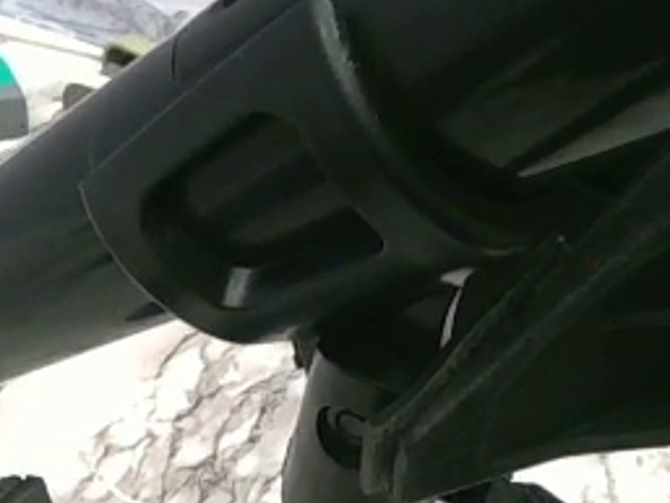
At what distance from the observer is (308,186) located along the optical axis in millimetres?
117

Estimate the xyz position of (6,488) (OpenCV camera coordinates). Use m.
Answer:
(-0.044, 0.031, 0.132)

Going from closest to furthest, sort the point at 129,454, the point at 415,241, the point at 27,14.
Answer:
1. the point at 415,241
2. the point at 129,454
3. the point at 27,14

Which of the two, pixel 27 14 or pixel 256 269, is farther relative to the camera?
pixel 27 14

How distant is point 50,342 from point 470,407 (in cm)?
7.0

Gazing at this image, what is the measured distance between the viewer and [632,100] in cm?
9.6

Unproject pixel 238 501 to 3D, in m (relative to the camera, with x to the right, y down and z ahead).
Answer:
(-0.033, 0.087, 0.346)

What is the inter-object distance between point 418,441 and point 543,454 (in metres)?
0.024

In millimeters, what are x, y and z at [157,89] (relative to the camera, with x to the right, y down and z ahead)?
(-21, -19, 126)

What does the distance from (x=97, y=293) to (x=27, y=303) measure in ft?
0.052

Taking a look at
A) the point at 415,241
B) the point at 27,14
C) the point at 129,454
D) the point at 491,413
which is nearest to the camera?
the point at 415,241

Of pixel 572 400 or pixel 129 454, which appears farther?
pixel 129 454

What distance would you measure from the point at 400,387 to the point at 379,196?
0.048 metres

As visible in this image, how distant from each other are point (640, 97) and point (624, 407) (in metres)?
0.073

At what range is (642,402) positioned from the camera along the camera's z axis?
15.6 cm

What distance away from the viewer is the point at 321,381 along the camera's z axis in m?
0.152

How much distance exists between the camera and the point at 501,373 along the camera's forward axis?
0.136 meters

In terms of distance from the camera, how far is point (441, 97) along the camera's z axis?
0.101 metres

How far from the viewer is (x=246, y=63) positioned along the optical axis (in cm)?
10.9

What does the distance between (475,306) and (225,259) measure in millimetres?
35

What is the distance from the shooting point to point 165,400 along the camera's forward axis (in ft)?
1.235

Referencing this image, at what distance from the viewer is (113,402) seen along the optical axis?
14.64 inches

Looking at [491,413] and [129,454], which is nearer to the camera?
[491,413]
